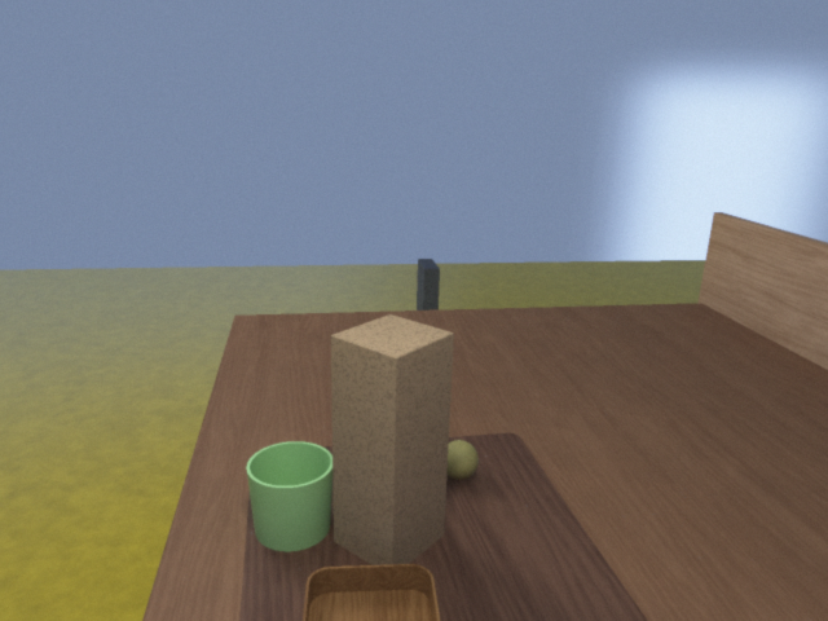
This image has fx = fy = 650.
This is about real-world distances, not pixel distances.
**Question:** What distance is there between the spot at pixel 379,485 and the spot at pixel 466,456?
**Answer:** 172 mm.

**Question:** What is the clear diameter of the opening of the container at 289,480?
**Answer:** 75 mm.

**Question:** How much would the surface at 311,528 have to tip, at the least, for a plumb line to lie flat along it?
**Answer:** 4°.

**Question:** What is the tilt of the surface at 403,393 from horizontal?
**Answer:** 90°.

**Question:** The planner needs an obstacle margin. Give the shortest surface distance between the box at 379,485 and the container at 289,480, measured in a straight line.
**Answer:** 7 mm.

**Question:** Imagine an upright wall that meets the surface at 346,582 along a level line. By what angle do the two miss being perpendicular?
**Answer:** 90°.

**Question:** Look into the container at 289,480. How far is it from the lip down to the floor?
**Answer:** 67 mm.

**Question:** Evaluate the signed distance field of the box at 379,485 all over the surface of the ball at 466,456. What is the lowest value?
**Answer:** 73 mm.

